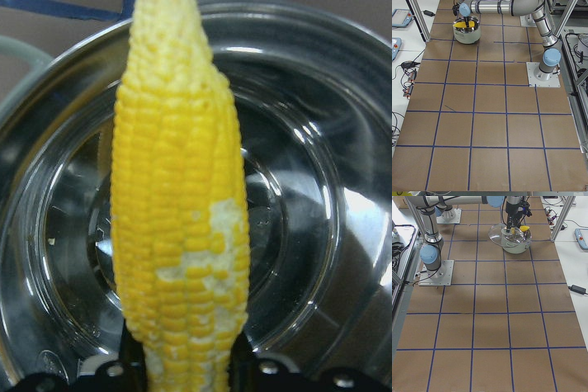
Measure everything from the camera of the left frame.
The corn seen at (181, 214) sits 7 centimeters from the gripper's fingertips.
